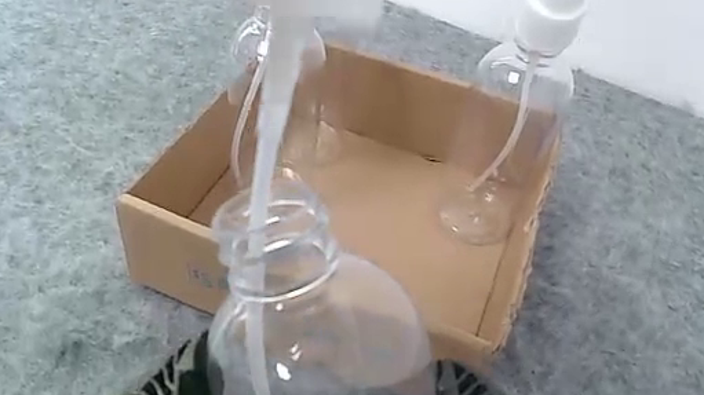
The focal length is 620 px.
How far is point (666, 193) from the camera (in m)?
0.358
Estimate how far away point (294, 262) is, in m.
0.125
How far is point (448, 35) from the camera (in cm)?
45.2
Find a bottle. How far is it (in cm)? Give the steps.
Pixel: (524, 75)
Endpoints: (476, 73), (568, 101)
Apparent size = √((568 − 476)² + (101 − 73)²) = 96 px
Physical size ≈ 4.0 cm
Depth = focal length × physical size / apparent size = 620 × 4.0 / 96 = 25.8 cm
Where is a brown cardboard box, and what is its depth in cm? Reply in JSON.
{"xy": [398, 112], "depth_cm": 34.3}
